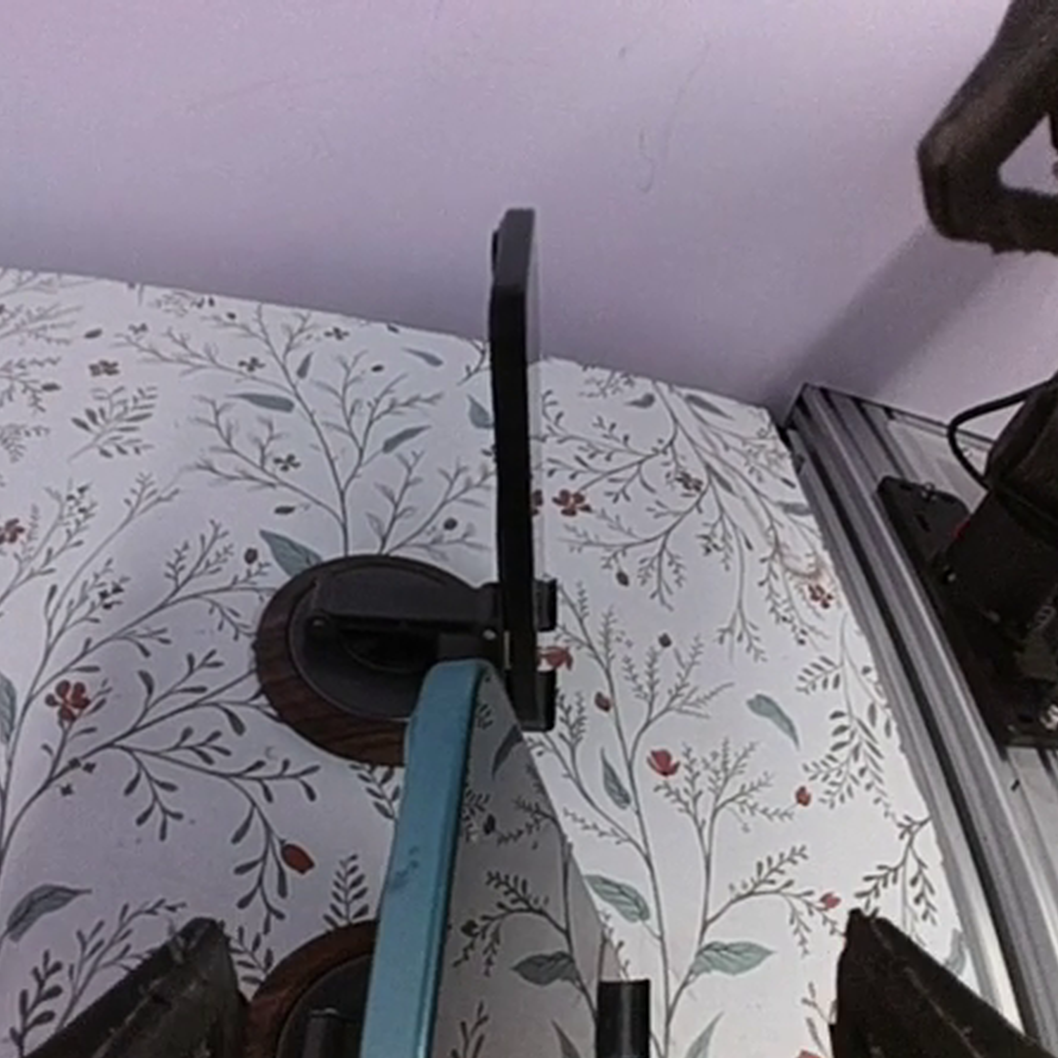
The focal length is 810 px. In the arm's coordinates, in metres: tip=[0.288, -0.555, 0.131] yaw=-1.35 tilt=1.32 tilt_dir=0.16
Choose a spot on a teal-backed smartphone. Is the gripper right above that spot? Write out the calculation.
Teal-backed smartphone: at (490, 961)
Spot straight below the gripper: (520, 991)
Gap right in the image ≈ -0.005 m
Gap up in the image ≈ 0.003 m
Image right, in the arm's axes = (cos(yaw), sin(yaw)) = (cos(-1.35), sin(-1.35)) = (0.219, -0.976)
Image up, in the arm's axes = (-sin(yaw), cos(yaw)) = (0.976, 0.219)
Move = gap right · image right + gap up · image up = -0.005 · (0.219, -0.976) + 0.003 · (0.976, 0.219) = (0.002, 0.006) m
Goal = tip + move = (0.288, -0.555) + (0.002, 0.006) = (0.290, -0.549) m
Length of the move = √(0.002² + 0.006²) = 0.006 m
Lined up (within 0.02 m)? 0.006 < 0.02, so yes
